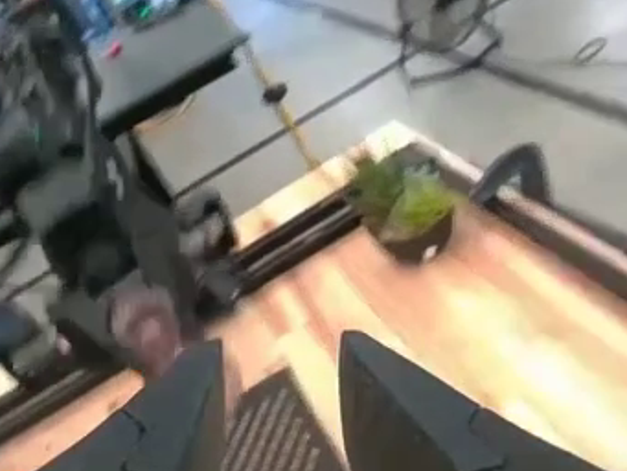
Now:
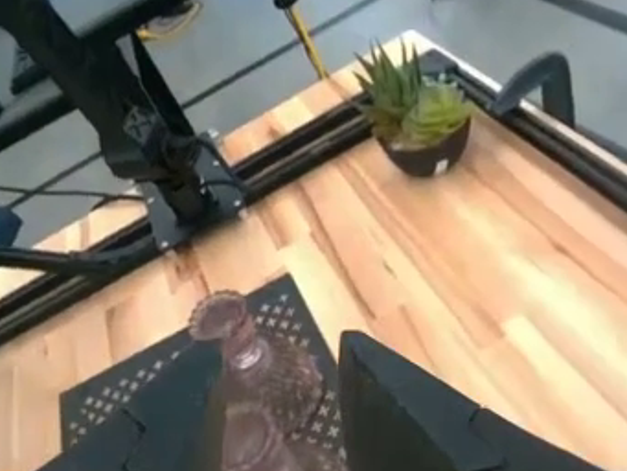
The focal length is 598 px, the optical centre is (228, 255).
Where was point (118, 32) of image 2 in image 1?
[118, 130]
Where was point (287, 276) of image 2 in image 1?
[287, 368]
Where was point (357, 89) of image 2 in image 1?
[344, 181]
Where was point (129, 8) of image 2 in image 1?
[126, 109]
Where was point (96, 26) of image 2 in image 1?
[94, 127]
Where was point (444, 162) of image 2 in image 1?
[432, 250]
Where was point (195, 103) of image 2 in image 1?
[190, 192]
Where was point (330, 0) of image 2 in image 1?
[315, 93]
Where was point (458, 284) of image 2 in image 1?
[455, 368]
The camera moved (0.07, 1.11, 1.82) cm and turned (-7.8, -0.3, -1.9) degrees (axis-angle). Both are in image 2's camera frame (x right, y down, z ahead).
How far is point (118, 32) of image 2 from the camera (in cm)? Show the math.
In image 1: (118, 130)
Lens distortion: small
Without the rotation = (118, 130) rotated by (7.8, 0.3, 1.9) degrees = (123, 38)
Disparity in y = 38 - 32 = 6 px, too small to triangulate
Depth ≈ 114.2 cm
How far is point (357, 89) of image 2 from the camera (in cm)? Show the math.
In image 1: (344, 181)
Lens distortion: small
Without the rotation = (344, 181) rotated by (7.8, 0.3, 1.9) degrees = (354, 100)
Disparity in y = 100 - 89 = 11 px
Pixels from centre = 100 - 255 = -155 px
Depth = (focal length × move down - pixels from centre × move ahead) / disparity = (598 × 1.11 - (-155) × 1.82) / 11 = (663.78 - (-282.1)) / 11 = 945.88 / 11 = 86.0 cm
